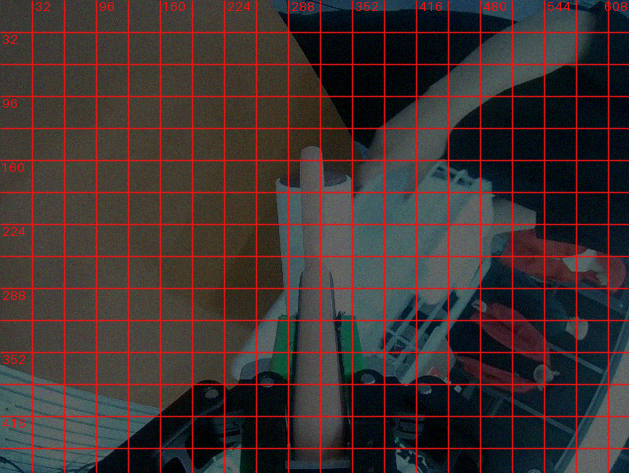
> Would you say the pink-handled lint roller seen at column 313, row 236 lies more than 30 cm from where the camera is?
No.
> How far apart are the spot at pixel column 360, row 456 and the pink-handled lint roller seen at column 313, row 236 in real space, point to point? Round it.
11 cm.
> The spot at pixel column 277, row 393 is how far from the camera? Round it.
10 cm.
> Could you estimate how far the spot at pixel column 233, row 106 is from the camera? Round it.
45 cm.
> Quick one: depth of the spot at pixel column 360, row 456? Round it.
7 cm.
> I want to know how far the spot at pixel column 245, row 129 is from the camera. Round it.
47 cm.
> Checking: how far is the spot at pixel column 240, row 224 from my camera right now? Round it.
53 cm.
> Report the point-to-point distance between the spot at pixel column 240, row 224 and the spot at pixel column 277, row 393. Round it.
45 cm.
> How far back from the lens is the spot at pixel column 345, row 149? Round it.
64 cm.
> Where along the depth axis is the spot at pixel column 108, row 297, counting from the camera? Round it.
40 cm.
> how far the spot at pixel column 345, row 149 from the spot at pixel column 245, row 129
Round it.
23 cm.
